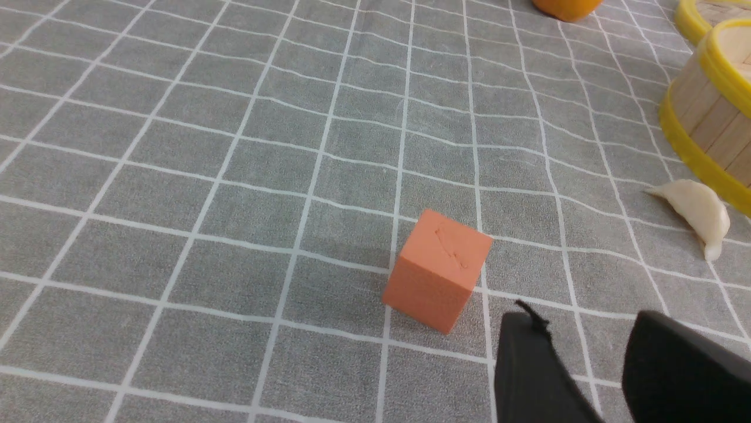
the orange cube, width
0.034 meters
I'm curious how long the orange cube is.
0.049 meters
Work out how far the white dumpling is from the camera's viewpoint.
0.341 meters
